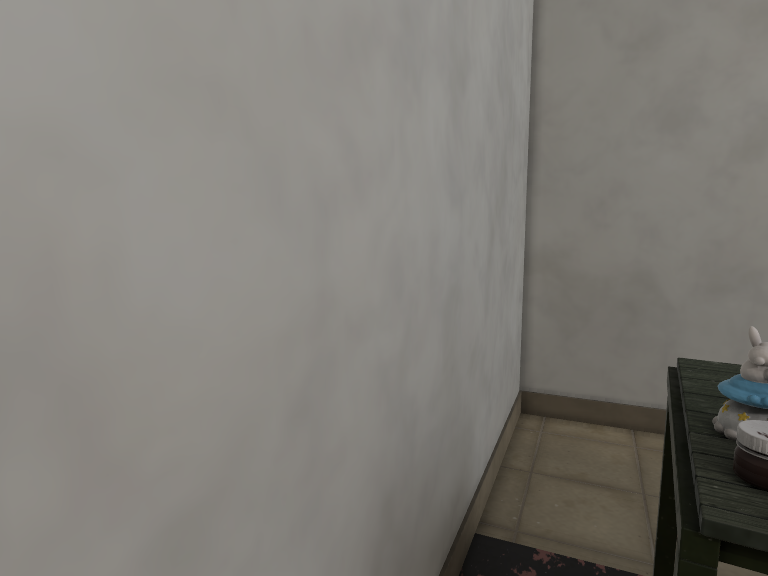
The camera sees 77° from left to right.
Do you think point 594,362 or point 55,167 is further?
point 594,362

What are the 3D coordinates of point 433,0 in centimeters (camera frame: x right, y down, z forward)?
(7.3, -42.7, 72.0)

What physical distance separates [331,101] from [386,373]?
336mm

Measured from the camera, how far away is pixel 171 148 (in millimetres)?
294

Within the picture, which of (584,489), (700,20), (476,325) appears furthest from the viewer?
(700,20)

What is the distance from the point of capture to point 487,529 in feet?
3.921

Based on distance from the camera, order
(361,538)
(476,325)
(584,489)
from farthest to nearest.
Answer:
(584,489), (476,325), (361,538)

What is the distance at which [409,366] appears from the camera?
2.323 ft

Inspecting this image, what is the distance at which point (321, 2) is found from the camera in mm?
439

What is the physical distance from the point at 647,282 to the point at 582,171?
17.47 inches

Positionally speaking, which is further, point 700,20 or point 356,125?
point 700,20

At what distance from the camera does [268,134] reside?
379mm

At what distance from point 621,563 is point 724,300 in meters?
0.965

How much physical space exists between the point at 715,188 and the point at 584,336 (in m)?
0.634

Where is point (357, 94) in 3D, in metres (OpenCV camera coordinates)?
(-0.028, -0.204, 0.513)

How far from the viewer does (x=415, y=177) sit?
2.262ft

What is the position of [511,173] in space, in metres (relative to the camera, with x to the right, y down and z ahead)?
(0.382, -0.343, 1.453)

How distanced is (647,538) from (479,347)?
1.992ft

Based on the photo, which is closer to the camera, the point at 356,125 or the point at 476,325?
the point at 356,125

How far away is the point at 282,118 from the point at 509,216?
1164 mm

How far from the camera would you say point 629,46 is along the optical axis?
1.597 metres

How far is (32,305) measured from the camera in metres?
0.225

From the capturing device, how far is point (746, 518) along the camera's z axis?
425mm
